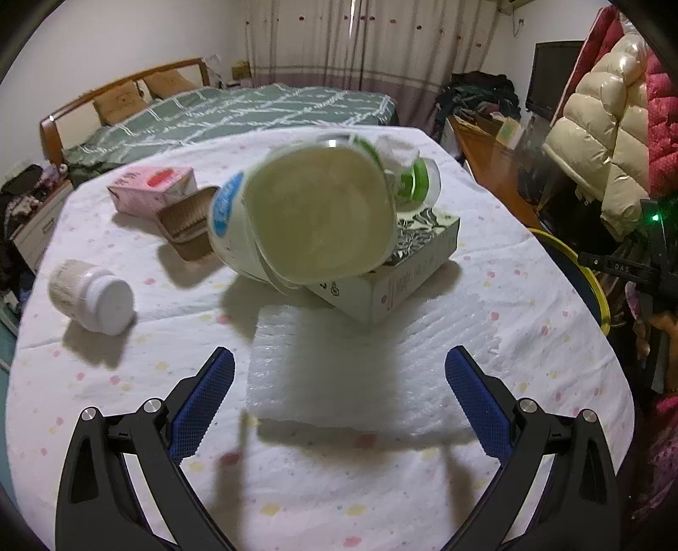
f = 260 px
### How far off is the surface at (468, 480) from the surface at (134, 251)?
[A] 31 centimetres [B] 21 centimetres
[A]

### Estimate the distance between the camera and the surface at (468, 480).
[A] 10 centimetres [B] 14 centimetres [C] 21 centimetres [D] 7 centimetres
[A]

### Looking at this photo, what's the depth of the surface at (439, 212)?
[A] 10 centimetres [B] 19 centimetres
[B]

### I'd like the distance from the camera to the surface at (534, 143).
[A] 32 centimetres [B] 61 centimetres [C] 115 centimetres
[C]

